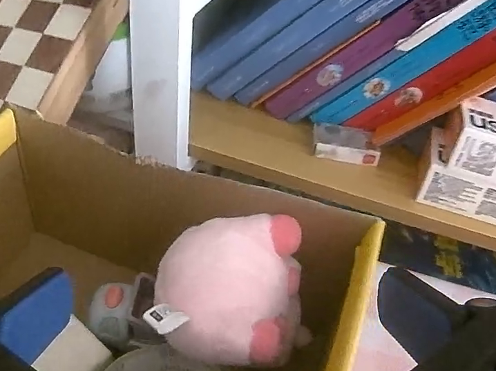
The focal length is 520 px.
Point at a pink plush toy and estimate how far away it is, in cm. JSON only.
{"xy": [229, 275], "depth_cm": 24.4}
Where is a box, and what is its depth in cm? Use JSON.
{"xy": [33, 194], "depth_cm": 35.0}
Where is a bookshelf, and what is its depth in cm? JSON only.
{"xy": [237, 138], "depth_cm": 42.8}
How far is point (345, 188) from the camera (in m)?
0.39
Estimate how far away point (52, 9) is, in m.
0.39
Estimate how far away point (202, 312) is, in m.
0.23
